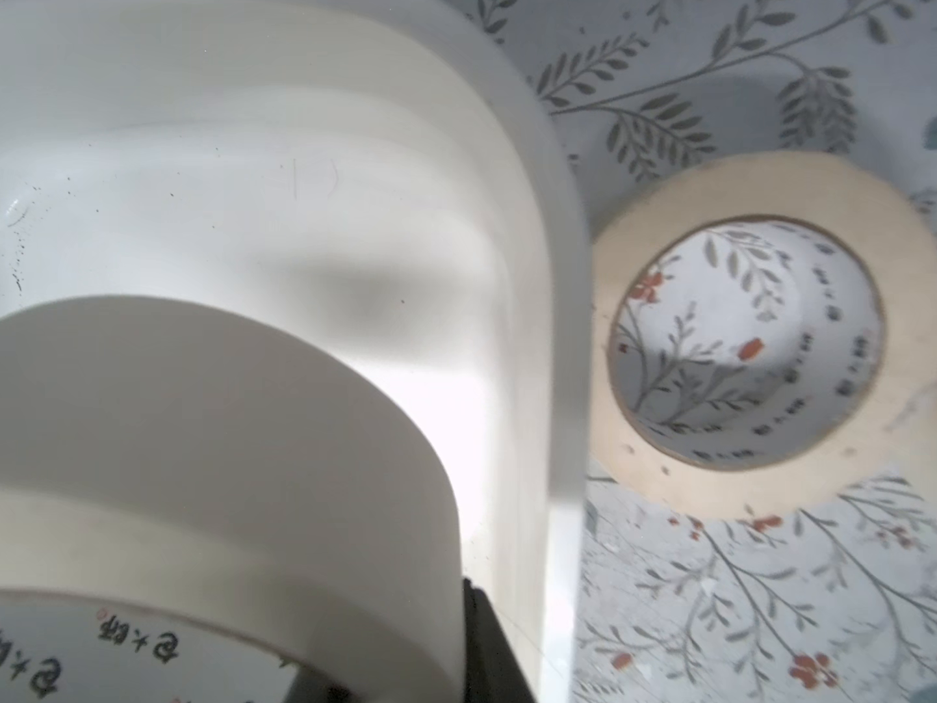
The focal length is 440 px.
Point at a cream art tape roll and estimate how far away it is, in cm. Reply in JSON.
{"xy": [776, 308], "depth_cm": 17.2}
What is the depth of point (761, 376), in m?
0.177
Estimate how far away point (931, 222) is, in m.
0.156
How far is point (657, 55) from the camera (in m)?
0.163
